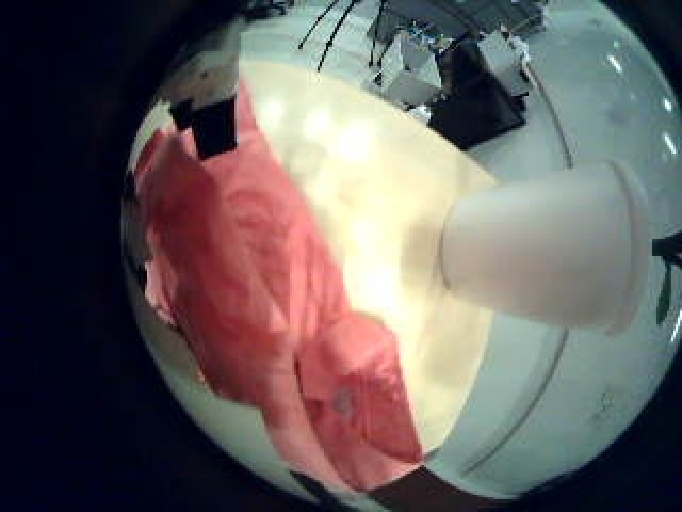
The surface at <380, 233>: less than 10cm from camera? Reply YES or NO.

NO

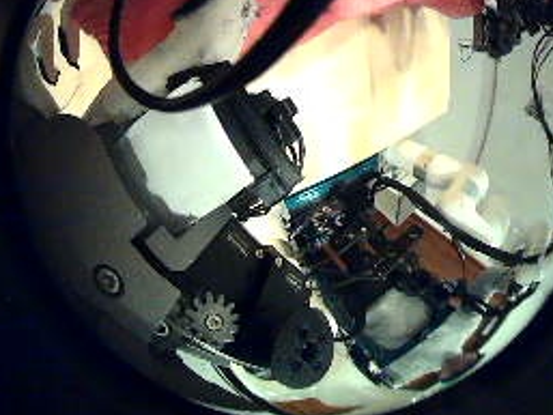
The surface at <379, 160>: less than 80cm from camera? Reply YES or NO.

YES

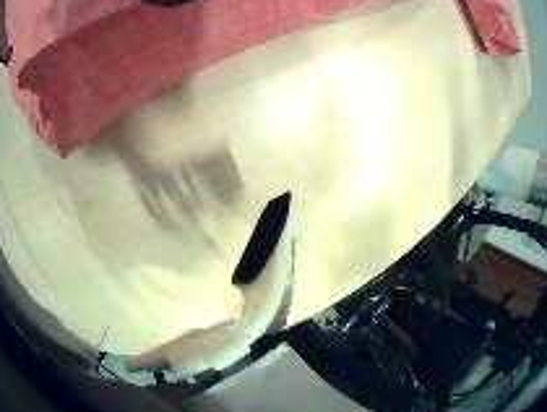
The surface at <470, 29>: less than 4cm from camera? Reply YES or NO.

NO

